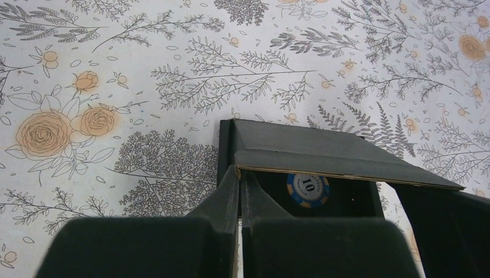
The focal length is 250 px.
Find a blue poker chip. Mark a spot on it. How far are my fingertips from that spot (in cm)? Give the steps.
Where the fingertips would meet: at (242, 173), depth ~ 14.9 cm
Blue poker chip: at (308, 187), depth ~ 21.3 cm
Ahead = object depth - fingertip depth = 21.3 - 14.9 = 6.4 cm
Right of the fingertips ~ 5.6 cm
Down from the fingertips ~ 2.1 cm
Total distance = sqrt(ahead**2 + right**2 + down**2) = sqrt(6.4**2 + 5.6**2 + 2.1**2) = 8.8 cm
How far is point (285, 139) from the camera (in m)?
0.18
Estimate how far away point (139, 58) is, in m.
0.23
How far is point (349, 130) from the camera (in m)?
0.26
